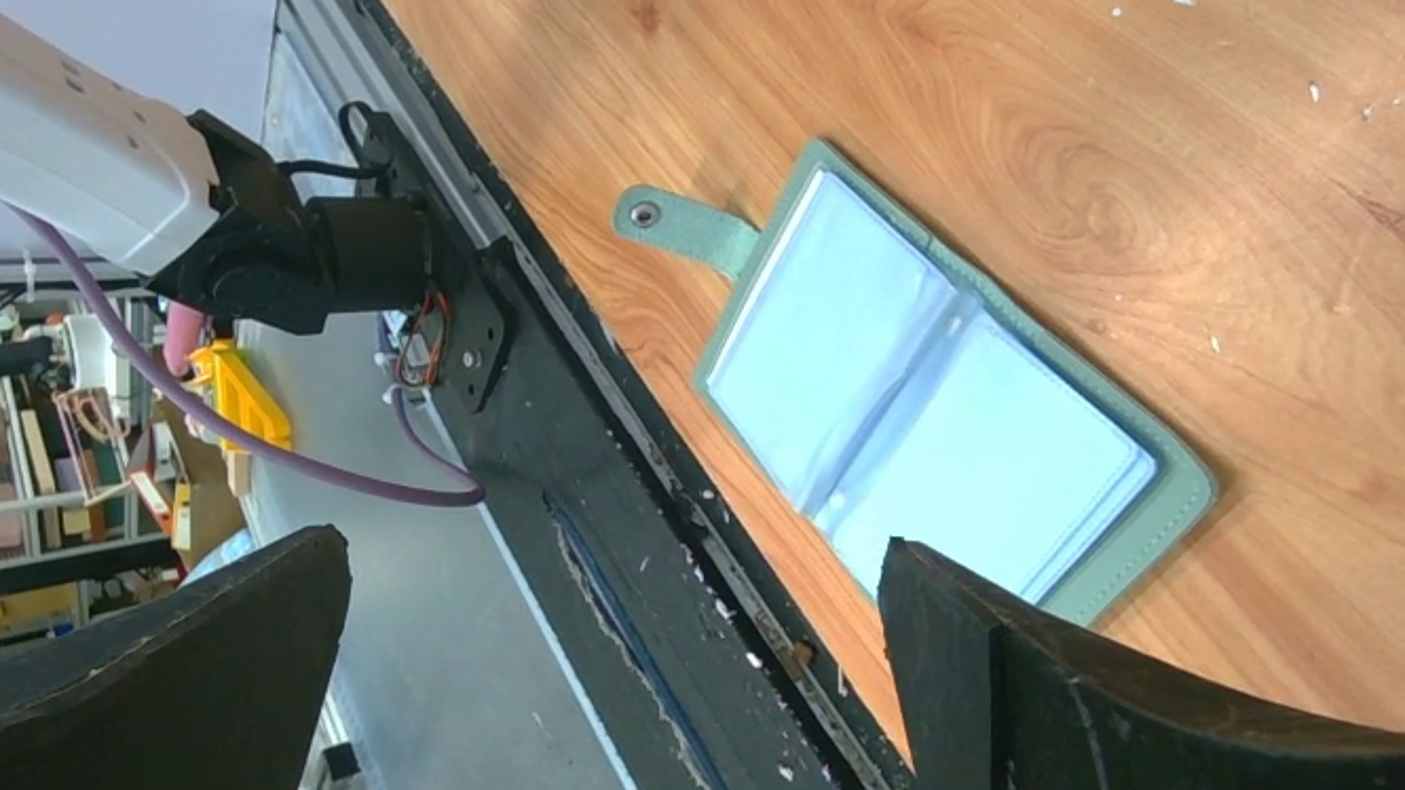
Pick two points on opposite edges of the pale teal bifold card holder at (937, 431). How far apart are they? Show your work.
Actual span ≈ 19.5 cm
Edges: (632, 188), (1121, 595)
Span in the image = √((1121 - 632)² + (595 - 188)²) = 636 px
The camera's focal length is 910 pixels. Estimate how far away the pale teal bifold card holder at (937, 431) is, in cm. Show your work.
Distance = focal length × actual span / span in the image = 910 × 19.5 / 636 = 27.9 cm
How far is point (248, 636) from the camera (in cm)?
11.3
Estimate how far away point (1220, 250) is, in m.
0.20
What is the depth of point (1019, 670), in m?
0.09
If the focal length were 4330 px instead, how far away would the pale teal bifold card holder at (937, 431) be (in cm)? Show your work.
Distance = focal length × actual span / span in the image = 4330 × 19.5 / 636 = 132.8 cm
